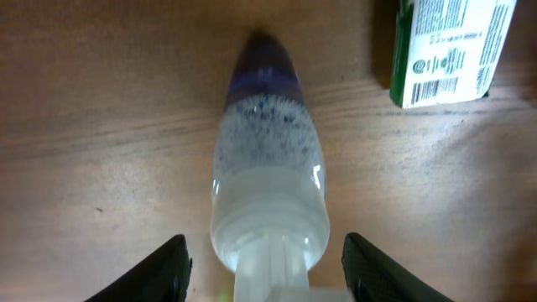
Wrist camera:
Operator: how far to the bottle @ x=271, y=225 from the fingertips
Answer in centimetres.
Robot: around 1.9 centimetres
